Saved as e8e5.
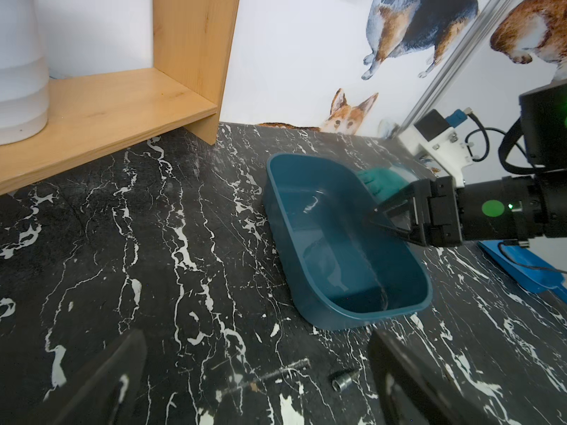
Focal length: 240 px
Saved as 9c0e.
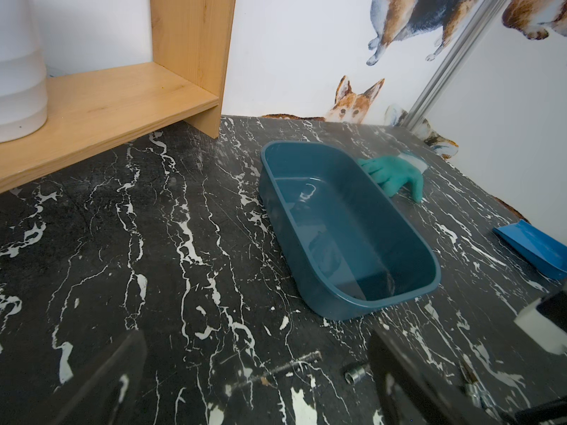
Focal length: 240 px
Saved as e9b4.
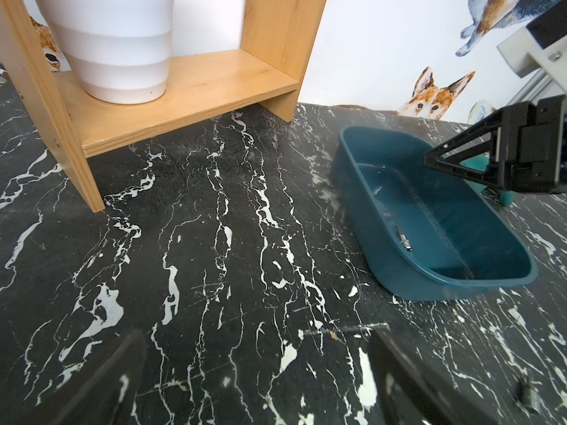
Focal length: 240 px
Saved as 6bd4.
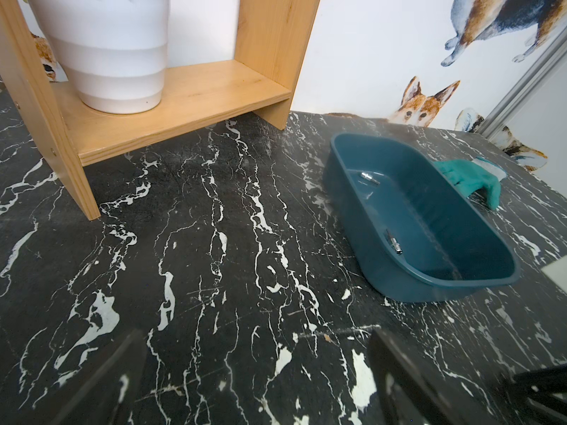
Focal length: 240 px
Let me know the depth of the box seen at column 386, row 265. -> 25.3 centimetres
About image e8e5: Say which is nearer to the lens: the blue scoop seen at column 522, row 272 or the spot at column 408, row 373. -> the spot at column 408, row 373
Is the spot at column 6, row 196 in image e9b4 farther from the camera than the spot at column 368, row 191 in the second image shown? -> nope
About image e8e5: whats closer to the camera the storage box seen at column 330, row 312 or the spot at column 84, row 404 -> the spot at column 84, row 404
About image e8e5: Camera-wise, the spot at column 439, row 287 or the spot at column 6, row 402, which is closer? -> the spot at column 6, row 402
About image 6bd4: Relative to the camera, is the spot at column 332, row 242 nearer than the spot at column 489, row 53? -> yep
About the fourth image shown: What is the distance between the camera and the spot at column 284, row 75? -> 41.9 centimetres
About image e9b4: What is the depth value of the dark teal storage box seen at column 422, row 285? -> 24.1 centimetres
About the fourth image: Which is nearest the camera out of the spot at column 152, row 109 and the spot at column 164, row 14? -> the spot at column 164, row 14
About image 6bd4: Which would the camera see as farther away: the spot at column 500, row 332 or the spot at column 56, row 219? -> the spot at column 500, row 332
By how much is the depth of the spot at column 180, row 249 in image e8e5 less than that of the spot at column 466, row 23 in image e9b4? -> 25.8 centimetres
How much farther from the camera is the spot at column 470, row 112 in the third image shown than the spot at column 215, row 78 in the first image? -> 33.8 centimetres
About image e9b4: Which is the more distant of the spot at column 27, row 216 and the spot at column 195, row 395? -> the spot at column 27, row 216
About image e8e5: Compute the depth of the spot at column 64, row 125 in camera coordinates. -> 23.4 centimetres
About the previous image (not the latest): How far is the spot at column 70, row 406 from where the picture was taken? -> 5.7 centimetres
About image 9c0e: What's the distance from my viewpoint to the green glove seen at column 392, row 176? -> 49.9 centimetres
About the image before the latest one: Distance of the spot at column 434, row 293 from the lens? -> 24.7 centimetres
